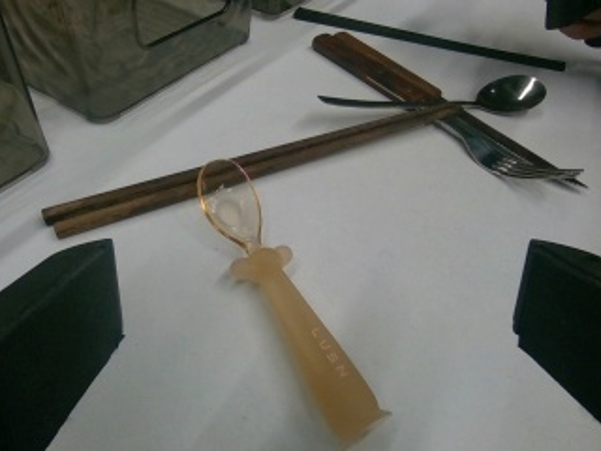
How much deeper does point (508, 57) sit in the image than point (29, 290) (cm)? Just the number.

30.0

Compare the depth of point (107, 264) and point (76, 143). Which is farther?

point (76, 143)

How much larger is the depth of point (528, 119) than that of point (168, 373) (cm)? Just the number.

15.7

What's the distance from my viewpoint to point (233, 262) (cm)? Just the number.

16.9

